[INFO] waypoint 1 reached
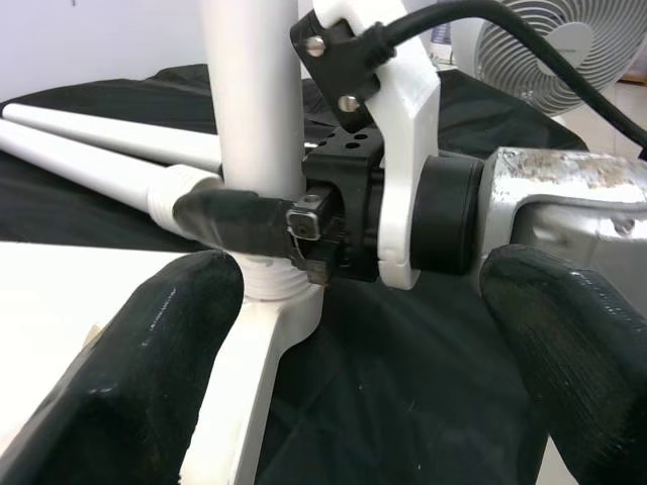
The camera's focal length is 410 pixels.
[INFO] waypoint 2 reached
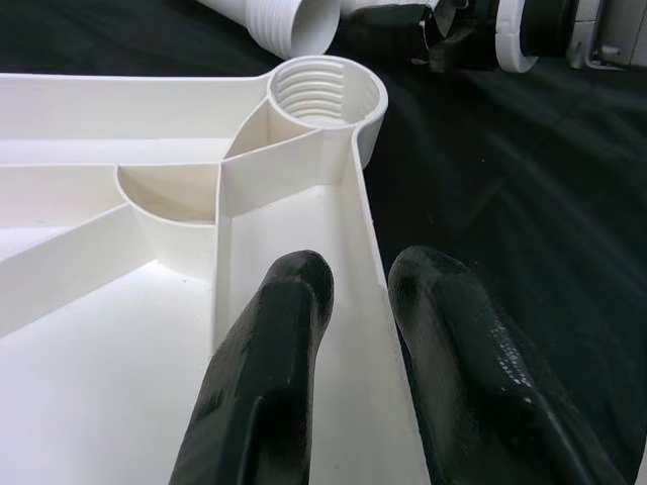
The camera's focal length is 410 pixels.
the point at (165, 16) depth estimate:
9.9 inches
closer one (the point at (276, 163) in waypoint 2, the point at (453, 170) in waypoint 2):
The point at (276, 163) in waypoint 2
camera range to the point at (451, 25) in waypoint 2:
8.9 inches
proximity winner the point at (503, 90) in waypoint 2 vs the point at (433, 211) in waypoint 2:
The point at (433, 211) in waypoint 2
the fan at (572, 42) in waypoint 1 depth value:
18.9 inches
